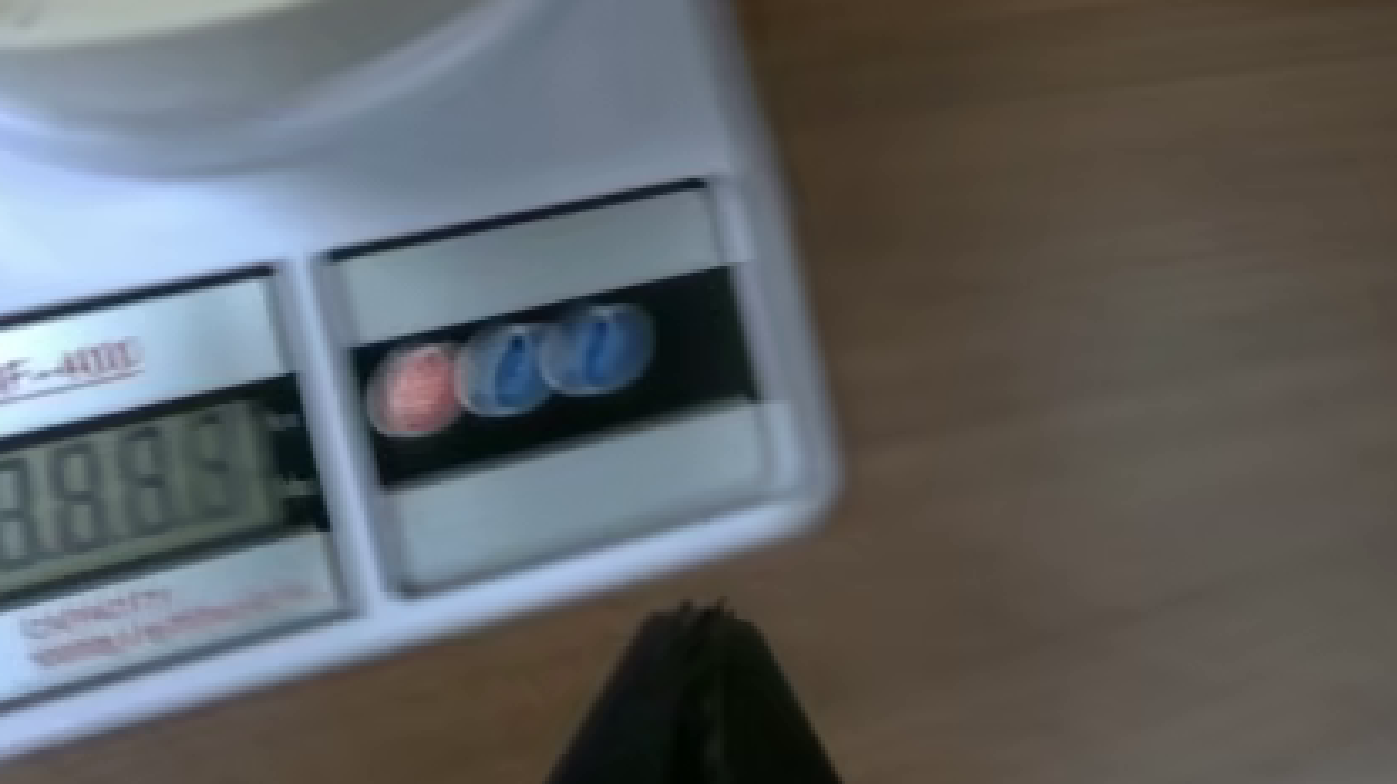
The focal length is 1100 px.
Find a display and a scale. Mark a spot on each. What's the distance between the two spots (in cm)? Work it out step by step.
Display: at (85, 503), depth: about 15.7 cm
Scale: at (220, 429), depth: about 16.2 cm
Gap across the image: about 2.0 cm
Depth gap = 16.2 - 15.7 = 0.5 cm
Distance = sqrt(gap across the image^2 + depth gap^2) = sqrt(2.0^2 + 0.5^2) = 2.1 cm
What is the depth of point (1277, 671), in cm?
21.8
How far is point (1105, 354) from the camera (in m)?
0.221
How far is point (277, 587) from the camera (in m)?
0.163
